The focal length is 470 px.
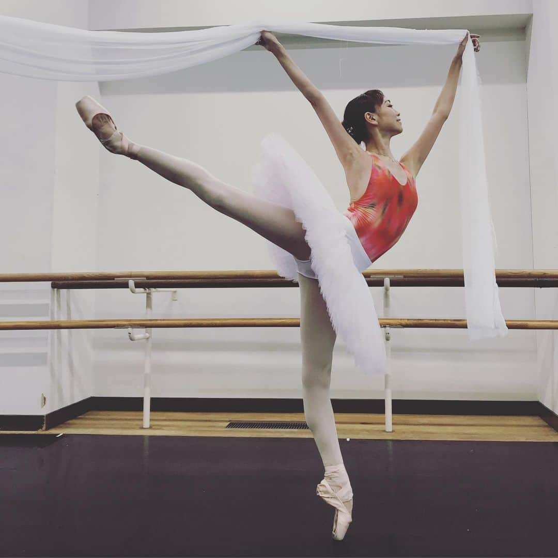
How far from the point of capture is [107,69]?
1.57 metres

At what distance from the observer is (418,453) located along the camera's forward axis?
7.14 feet

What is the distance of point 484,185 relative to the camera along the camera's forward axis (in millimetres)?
1511

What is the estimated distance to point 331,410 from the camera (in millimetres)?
1418

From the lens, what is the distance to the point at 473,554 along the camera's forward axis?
49.0 inches

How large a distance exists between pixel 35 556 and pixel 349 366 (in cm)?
219

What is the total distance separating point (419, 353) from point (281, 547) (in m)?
2.06

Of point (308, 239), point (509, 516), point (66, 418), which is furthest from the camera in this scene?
point (66, 418)

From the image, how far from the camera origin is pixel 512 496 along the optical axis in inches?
65.5

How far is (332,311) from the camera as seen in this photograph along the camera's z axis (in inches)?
46.8

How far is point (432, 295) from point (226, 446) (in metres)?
1.68

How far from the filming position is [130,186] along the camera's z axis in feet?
11.1

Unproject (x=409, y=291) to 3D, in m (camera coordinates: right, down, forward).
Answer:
(0.87, 0.08, 3.13)

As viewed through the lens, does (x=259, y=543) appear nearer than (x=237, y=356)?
Yes

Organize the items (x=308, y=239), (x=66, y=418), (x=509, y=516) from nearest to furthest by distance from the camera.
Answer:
(x=308, y=239)
(x=509, y=516)
(x=66, y=418)

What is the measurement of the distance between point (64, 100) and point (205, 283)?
4.70ft

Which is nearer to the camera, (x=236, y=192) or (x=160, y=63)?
(x=236, y=192)

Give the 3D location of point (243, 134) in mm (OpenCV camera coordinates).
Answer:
(-251, -1027, 3328)

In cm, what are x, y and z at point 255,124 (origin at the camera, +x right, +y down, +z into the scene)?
(-17, -109, 333)

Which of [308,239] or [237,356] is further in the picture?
[237,356]

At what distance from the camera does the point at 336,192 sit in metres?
3.25

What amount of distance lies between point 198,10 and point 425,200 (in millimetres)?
2029

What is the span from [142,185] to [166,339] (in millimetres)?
1115
